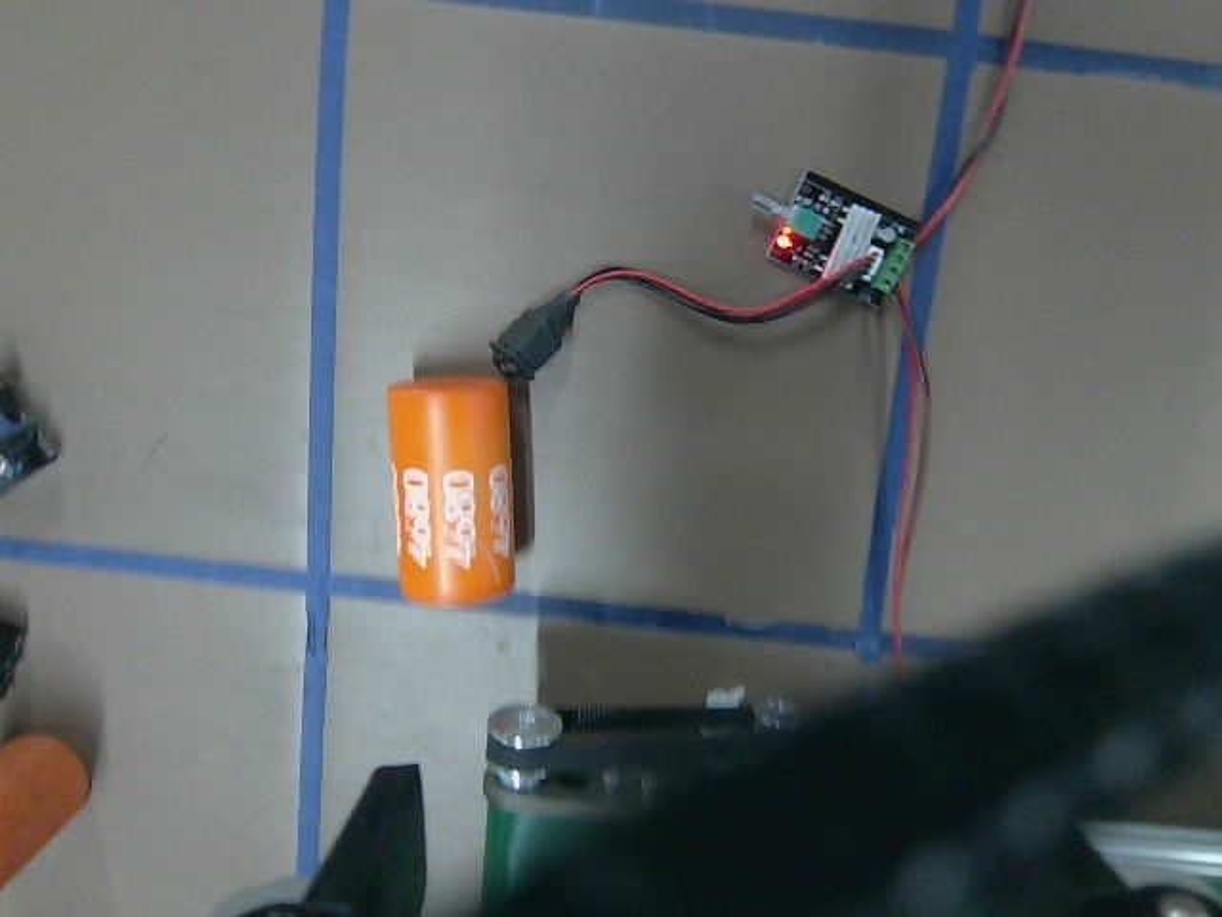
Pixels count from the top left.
What's the minimum gripper opening that fits around the plug at (x=531, y=339)? Roughly is fine.
20 millimetres.
